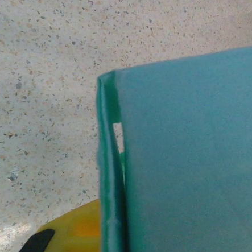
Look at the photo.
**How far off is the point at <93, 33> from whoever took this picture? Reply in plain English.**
Close to 211 mm.

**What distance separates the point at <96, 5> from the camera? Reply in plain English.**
Roughly 210 mm from the viewpoint.

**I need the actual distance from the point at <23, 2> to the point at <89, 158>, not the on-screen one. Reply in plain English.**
Somewhere around 146 mm.

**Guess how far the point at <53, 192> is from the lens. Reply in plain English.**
Roughly 201 mm.

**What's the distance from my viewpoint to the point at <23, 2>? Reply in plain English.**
Around 168 mm.

